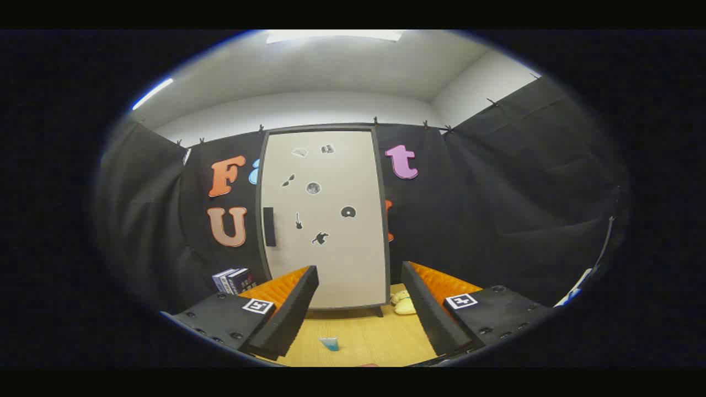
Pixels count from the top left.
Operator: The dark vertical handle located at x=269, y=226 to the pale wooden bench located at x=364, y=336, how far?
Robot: 0.554 m
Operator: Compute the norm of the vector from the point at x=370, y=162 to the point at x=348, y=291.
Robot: 0.545 m
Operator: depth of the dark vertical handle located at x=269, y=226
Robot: 0.556 m
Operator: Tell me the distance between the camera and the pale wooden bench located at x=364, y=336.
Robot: 0.471 m
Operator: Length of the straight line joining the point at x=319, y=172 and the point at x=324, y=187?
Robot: 0.060 m
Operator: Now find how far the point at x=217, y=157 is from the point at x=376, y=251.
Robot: 1.226 m
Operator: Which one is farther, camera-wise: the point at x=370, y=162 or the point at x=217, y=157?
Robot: the point at x=217, y=157
